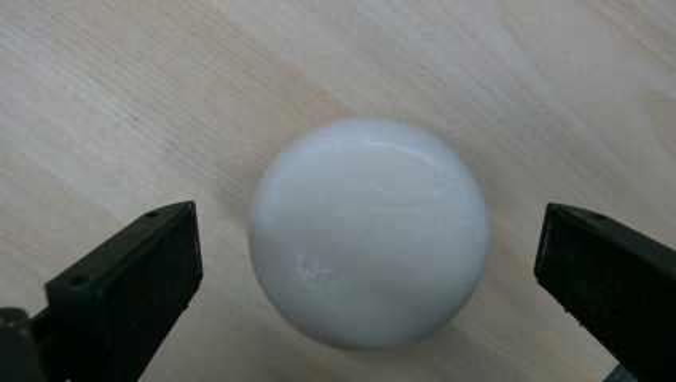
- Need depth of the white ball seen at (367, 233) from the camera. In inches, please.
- Roughly 3.8 in
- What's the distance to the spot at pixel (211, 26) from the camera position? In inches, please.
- Roughly 4.7 in
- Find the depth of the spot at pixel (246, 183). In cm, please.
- Roughly 12.6 cm
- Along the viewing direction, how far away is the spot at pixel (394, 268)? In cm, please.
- Roughly 9.6 cm
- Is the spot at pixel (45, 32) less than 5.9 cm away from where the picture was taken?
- No
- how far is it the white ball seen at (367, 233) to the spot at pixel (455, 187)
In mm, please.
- Roughly 28 mm
